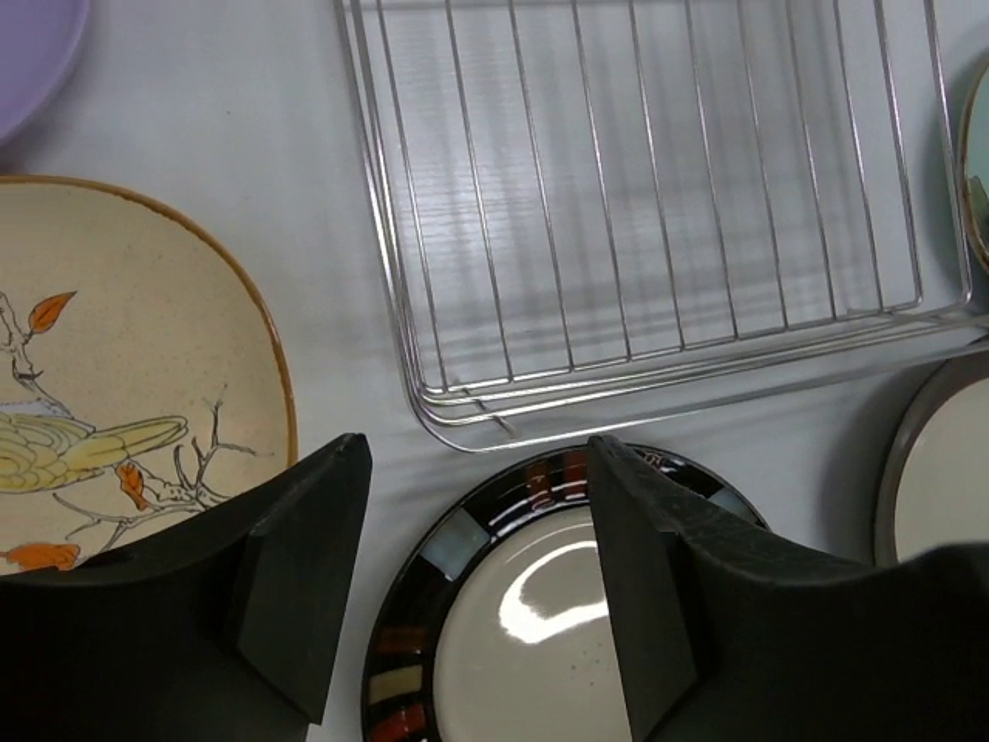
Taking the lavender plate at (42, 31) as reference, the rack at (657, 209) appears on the right side in the photo.
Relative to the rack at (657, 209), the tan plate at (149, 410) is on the left in the image.
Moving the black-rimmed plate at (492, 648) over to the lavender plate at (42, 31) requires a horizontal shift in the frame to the left.
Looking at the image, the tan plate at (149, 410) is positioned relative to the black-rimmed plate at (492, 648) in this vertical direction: up.
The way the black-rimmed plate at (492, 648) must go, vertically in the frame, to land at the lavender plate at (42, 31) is up.
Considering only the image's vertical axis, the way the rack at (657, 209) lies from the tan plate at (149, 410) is up.
